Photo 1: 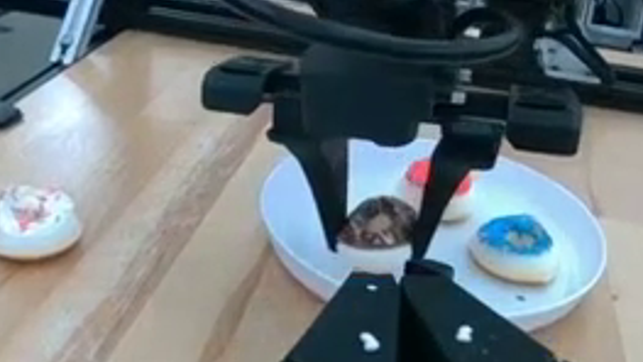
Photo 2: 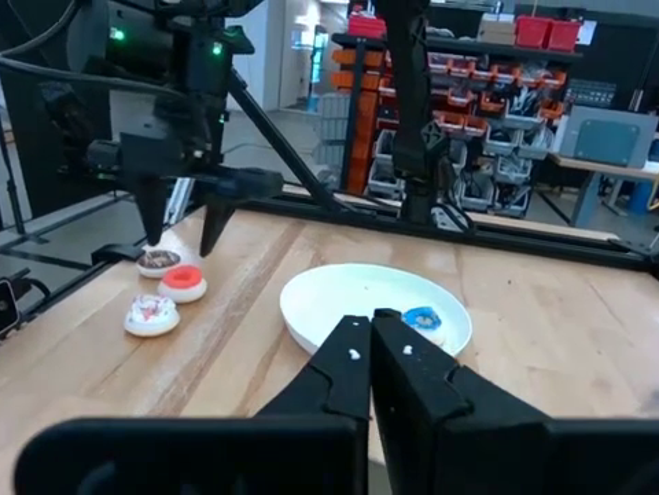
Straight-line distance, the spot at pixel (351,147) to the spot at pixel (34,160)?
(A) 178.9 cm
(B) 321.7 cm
(A) 178.9 cm

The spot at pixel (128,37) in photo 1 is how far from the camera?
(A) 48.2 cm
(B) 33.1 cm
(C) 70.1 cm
(C) 70.1 cm

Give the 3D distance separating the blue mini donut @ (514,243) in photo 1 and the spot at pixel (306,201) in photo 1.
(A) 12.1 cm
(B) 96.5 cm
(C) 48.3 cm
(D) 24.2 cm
(A) 12.1 cm

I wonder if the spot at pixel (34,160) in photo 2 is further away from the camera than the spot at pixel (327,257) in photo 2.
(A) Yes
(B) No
(A) Yes

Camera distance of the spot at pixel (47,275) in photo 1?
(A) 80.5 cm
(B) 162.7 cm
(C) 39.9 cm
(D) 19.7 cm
(C) 39.9 cm

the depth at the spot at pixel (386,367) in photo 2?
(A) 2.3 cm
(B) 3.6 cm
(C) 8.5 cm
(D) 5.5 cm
(C) 8.5 cm

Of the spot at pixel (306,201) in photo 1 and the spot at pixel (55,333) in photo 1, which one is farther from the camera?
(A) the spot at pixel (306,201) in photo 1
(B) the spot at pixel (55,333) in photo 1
(A) the spot at pixel (306,201) in photo 1

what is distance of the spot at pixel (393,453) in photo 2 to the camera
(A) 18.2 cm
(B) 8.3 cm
(B) 8.3 cm

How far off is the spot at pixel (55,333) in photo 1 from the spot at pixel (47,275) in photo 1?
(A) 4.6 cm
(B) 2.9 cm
(A) 4.6 cm

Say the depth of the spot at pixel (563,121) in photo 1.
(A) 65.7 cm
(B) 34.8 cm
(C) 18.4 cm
(B) 34.8 cm

